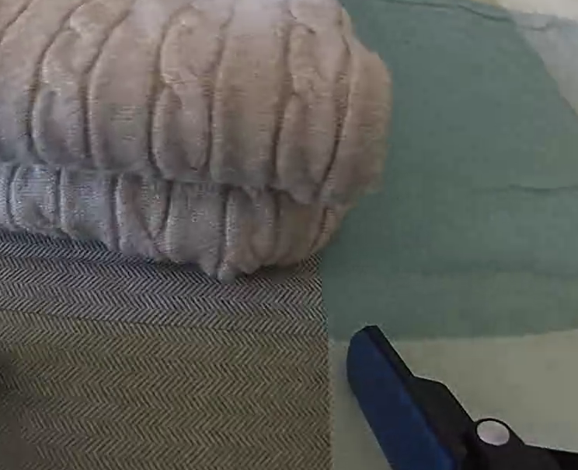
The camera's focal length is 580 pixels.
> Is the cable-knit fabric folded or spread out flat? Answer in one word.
Folded
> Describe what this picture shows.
A bundle of pale cable-knit fabric rests on cloth with green, cream and herringbone areas, with a blue and black gripper finger at the lower right.
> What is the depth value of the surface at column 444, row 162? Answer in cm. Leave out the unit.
17.6
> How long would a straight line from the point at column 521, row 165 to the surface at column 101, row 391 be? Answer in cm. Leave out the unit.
15.3
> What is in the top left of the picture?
a cable-knit blanket or garment
